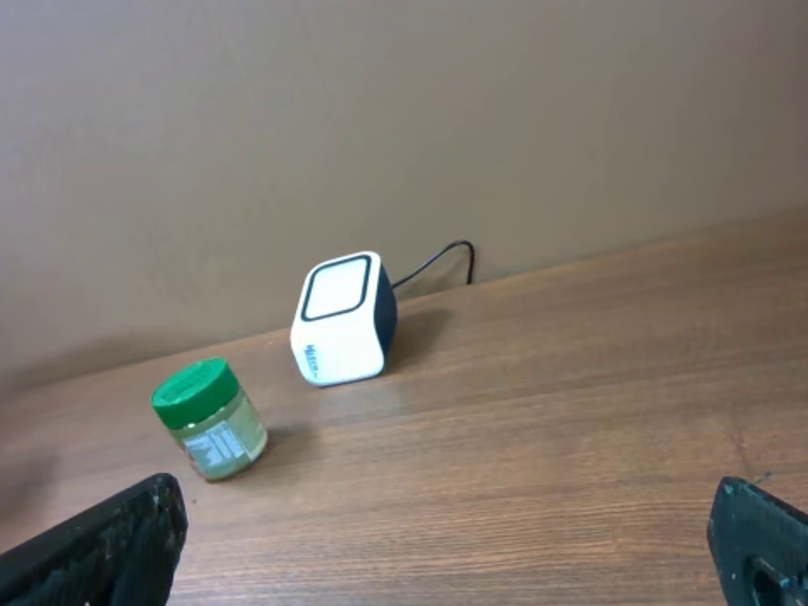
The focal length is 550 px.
(1) For someone facing the camera, would it be right to tell them the white barcode scanner is on their left compared to the green-lidded jar?
[A] no
[B] yes
Solution: B
(2) When the green-lidded jar is pulled away from the white barcode scanner, which side of the green-lidded jar goes last, right or left?
[A] right
[B] left
Solution: A
